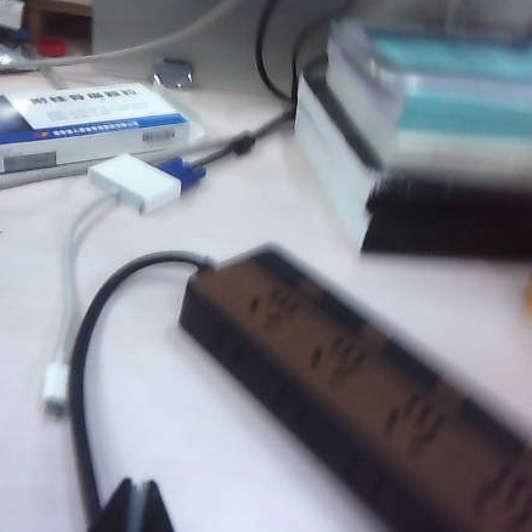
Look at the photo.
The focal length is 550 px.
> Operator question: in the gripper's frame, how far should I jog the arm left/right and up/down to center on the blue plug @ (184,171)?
To center the blue plug @ (184,171) on the tool axis, the gripper moves 0.1 cm to the left and 6.3 cm down.
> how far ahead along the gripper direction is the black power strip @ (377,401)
I'd say 12.5 cm.
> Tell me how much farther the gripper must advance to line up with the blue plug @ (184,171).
The blue plug @ (184,171) is 34.9 cm ahead.
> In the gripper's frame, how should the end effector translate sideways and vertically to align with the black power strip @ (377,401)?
Shift 9.1 cm to the right and 9.3 cm down.
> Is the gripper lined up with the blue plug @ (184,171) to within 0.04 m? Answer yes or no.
No
